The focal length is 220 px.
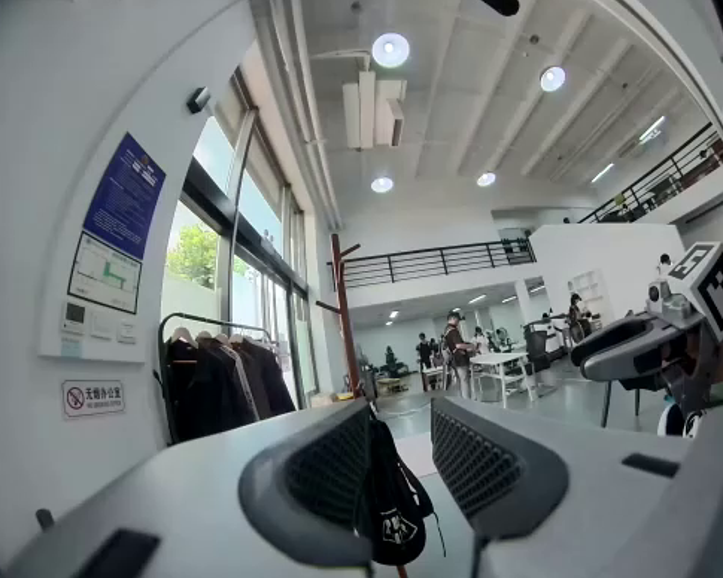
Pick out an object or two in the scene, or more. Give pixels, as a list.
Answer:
- backpack (392, 510)

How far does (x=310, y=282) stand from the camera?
4710 mm

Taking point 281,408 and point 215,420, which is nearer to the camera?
point 215,420

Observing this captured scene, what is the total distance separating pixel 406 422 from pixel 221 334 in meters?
3.114

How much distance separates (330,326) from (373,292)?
1.426 m

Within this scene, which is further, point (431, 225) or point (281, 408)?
point (431, 225)

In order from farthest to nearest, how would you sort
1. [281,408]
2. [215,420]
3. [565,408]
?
[565,408] > [281,408] > [215,420]

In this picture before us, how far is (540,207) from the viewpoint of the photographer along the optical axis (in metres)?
5.454

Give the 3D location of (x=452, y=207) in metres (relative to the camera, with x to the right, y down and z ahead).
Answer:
(2.528, -2.341, 5.840)

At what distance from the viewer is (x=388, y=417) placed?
361.9 centimetres

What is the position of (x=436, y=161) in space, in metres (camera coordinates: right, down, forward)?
(1.935, -3.505, 5.429)

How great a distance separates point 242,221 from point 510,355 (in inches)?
152.95

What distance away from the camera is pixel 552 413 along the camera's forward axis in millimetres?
1874

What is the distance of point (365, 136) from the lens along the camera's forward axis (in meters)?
4.026

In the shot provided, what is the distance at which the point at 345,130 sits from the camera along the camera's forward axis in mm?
4060

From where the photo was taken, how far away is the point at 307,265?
4.818 metres

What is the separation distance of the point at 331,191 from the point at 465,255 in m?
3.739

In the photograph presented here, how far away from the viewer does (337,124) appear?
12.795ft
